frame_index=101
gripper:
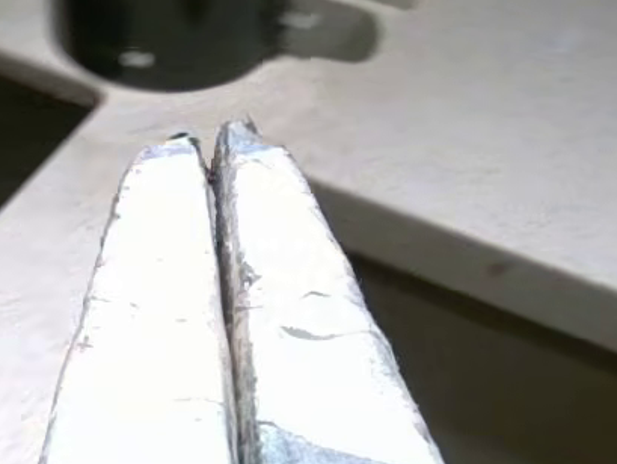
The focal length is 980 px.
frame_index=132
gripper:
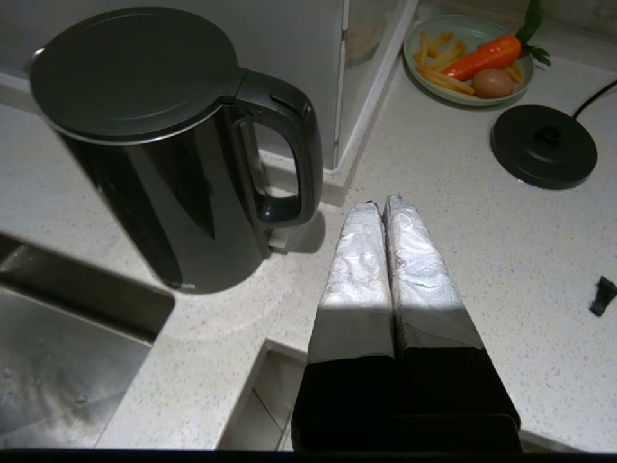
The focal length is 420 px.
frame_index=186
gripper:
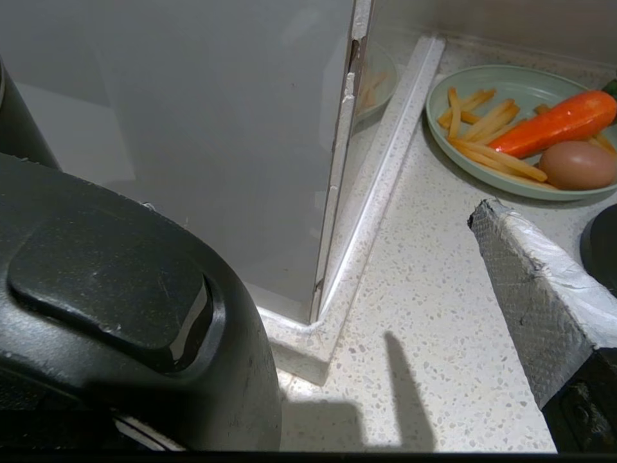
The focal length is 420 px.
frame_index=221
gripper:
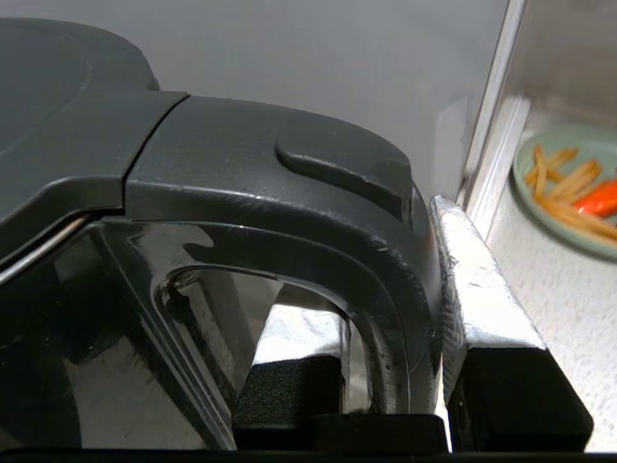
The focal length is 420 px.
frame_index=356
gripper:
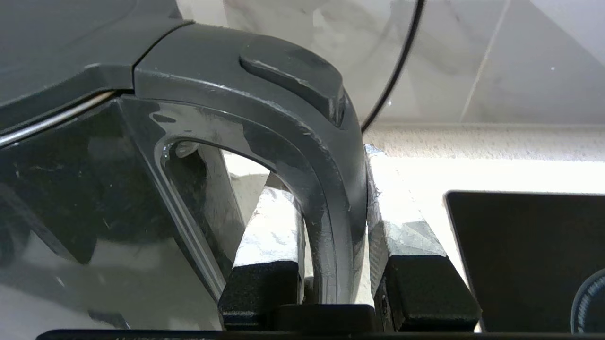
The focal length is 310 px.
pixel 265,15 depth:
11 inches
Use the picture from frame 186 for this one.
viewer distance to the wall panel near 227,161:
7 inches
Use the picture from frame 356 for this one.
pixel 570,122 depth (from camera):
14 inches
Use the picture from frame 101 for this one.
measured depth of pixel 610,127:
23 inches
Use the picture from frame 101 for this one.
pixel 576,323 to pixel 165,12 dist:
10 inches
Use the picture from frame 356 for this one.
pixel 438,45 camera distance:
11 inches
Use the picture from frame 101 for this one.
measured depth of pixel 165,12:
20 inches
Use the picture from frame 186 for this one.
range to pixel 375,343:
12 inches
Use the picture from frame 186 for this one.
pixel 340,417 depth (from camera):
10 inches
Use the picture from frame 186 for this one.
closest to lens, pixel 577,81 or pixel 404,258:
Pixel 404,258
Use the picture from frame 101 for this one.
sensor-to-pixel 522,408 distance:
22 inches
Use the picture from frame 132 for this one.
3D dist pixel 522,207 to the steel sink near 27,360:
25 inches
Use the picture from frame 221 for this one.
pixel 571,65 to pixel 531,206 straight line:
6 inches
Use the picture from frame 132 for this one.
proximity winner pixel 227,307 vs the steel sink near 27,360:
Pixel 227,307
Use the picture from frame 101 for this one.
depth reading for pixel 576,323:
20 inches
